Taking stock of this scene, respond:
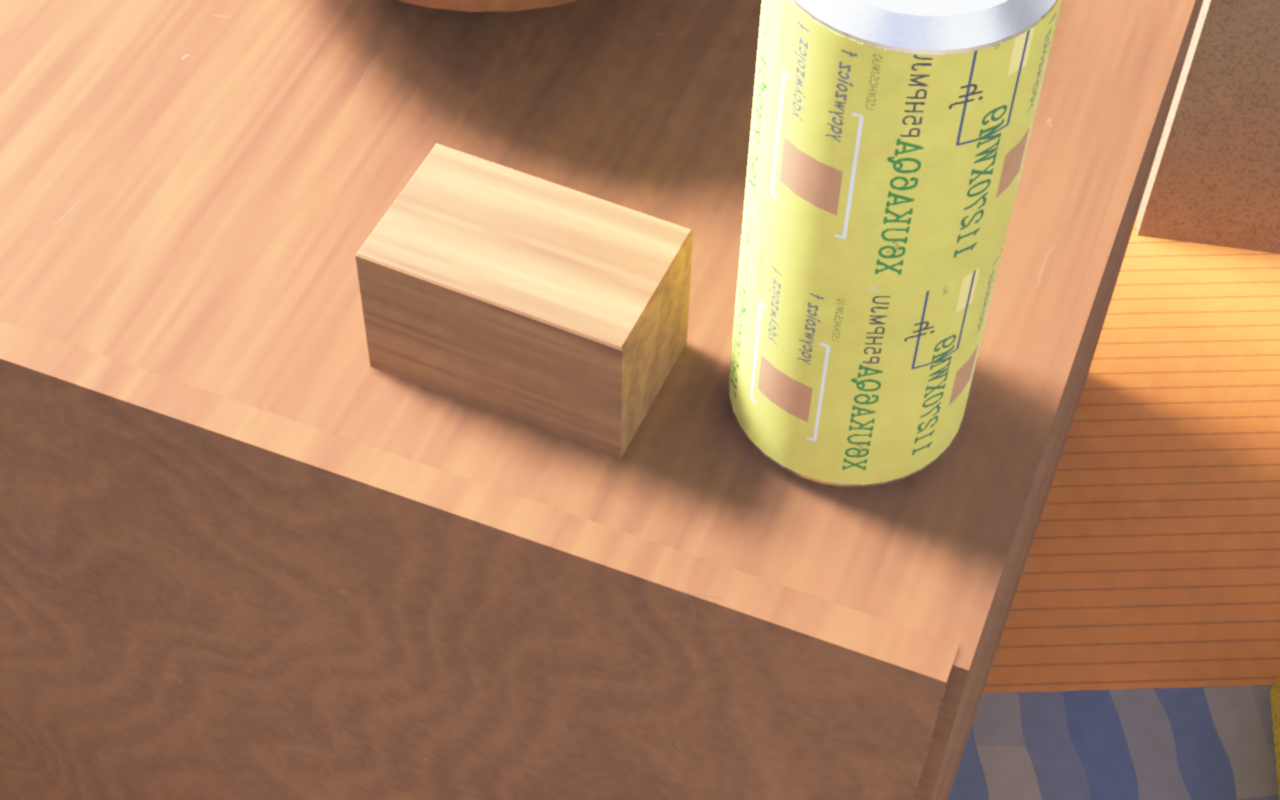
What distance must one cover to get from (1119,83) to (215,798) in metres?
0.338

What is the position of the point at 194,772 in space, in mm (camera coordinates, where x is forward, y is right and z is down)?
(604, -134, 112)

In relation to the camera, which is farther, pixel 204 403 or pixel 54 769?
pixel 54 769

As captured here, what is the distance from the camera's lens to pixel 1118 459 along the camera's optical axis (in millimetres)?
862

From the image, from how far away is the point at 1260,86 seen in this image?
0.862 meters

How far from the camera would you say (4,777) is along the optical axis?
67.1 centimetres

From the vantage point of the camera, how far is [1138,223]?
3.098 feet

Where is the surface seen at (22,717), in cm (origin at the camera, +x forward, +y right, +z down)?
(62.4, -19.1, 9.8)

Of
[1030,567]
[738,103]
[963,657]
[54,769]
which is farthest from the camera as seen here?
[1030,567]

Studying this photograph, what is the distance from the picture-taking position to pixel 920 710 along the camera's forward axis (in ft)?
1.393

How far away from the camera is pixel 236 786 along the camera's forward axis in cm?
60.0

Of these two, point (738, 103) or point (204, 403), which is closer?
point (204, 403)

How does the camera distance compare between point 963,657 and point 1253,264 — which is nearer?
point 963,657

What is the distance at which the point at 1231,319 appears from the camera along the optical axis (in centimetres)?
91.2

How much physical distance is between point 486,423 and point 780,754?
3.99 inches

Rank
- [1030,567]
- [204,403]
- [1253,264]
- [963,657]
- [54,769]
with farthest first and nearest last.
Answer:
[1253,264] > [1030,567] > [54,769] > [204,403] > [963,657]

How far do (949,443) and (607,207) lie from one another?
0.091 meters

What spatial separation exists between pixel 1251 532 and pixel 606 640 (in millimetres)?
468

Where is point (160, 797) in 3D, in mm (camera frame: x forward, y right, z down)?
(630, -150, 124)

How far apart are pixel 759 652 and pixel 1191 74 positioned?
1.699 ft

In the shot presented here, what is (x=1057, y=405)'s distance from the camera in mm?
459

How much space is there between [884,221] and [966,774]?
440 mm

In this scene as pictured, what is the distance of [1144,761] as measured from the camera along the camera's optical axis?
2.536 ft
